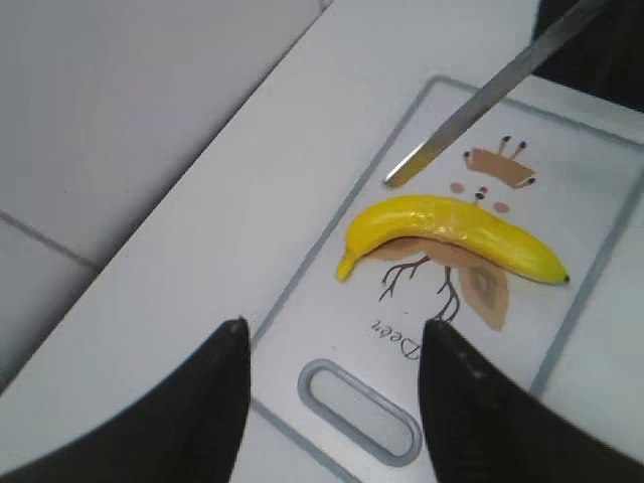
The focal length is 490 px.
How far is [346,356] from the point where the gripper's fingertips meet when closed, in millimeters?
309

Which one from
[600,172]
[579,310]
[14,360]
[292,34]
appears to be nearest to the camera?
[579,310]

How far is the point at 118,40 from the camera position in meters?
0.437

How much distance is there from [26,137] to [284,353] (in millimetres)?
284

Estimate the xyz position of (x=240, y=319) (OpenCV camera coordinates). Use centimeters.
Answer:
(-7.9, 8.7, 46.3)

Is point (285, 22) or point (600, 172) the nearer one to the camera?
point (600, 172)

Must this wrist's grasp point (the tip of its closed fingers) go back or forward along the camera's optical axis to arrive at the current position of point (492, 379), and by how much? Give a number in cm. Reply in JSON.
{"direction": "back", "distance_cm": 3.1}

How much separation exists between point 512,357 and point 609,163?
194 mm

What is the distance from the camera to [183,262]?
0.505 meters

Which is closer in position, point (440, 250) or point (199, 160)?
point (440, 250)

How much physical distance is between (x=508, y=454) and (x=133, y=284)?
49.5cm

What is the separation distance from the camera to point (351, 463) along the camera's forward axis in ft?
1.263

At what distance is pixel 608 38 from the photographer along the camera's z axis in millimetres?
414

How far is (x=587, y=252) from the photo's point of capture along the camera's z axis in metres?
0.408

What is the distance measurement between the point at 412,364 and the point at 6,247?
0.375 meters

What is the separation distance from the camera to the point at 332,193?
0.495 meters

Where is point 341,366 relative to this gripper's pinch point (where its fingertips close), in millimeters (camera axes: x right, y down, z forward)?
(12, 86, 297)

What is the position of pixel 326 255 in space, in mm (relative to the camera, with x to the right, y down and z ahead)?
(2, 27, 463)

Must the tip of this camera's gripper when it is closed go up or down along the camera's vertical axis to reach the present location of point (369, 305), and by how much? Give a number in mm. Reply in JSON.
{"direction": "down", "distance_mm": 37}

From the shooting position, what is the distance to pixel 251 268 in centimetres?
48.3

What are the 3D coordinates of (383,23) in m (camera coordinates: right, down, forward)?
(0.068, -0.234, 0.572)

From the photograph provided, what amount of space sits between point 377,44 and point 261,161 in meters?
0.189

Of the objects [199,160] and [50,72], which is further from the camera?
[199,160]

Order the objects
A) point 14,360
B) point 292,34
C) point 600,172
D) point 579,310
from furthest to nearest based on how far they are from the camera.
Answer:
point 292,34, point 14,360, point 600,172, point 579,310

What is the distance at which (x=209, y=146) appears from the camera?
560 millimetres

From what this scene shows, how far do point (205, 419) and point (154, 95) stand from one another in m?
0.463

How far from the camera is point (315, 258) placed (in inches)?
18.27
